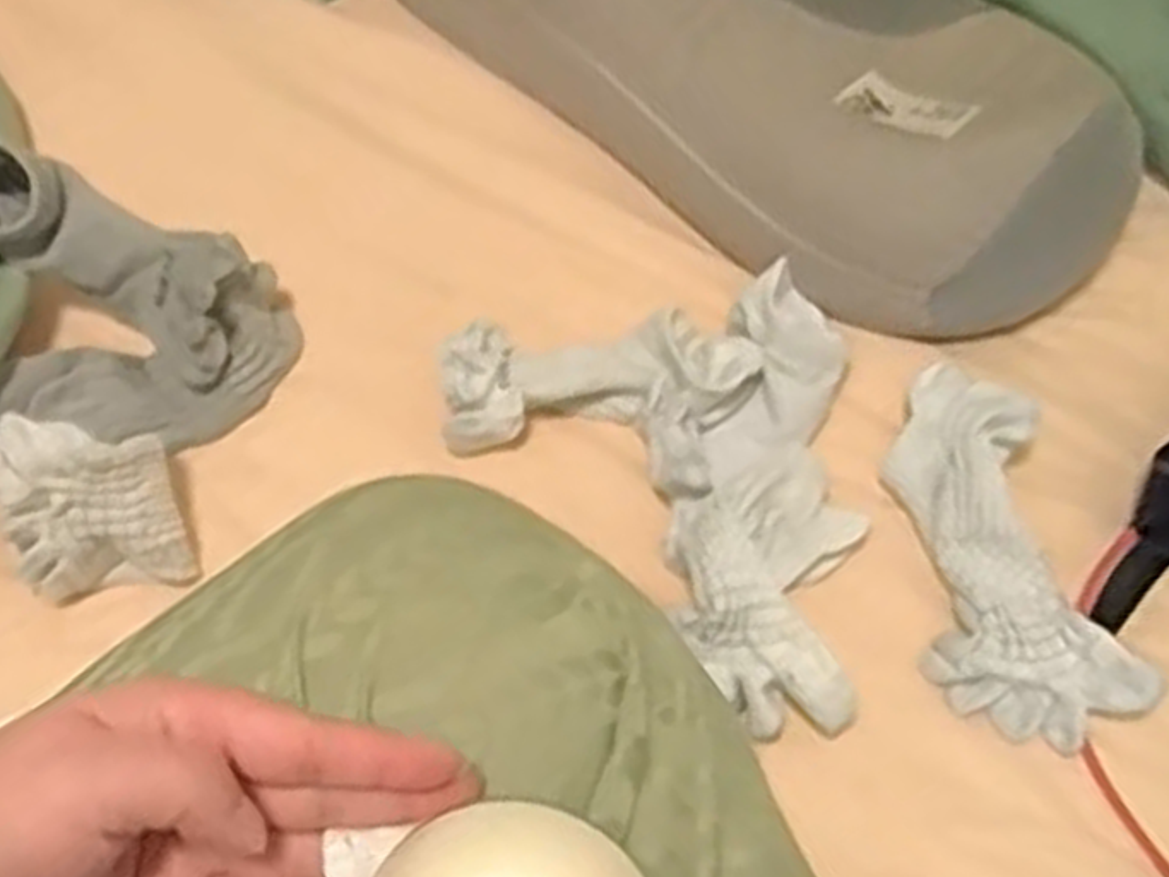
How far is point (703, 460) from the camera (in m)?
0.59
